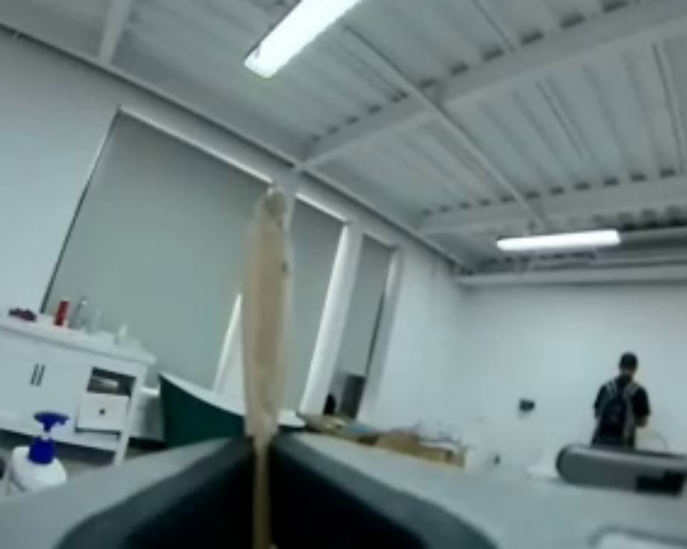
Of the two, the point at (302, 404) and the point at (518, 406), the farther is the point at (518, 406).
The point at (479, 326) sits 499 cm from the camera.
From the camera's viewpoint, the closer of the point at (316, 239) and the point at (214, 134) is the point at (214, 134).
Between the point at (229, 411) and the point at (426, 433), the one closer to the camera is the point at (229, 411).
